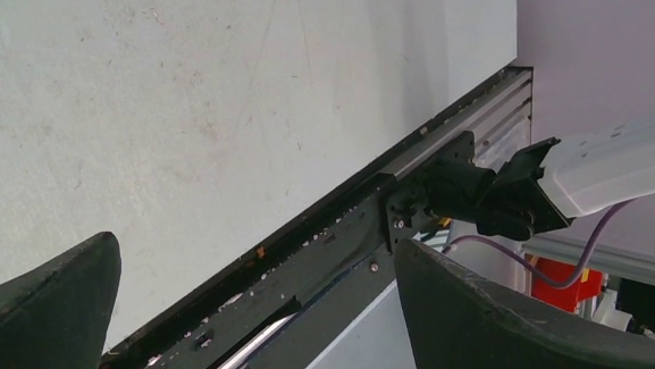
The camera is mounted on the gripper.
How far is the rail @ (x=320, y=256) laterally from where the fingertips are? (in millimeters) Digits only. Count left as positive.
-60
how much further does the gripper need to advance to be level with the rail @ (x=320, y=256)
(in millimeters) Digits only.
161
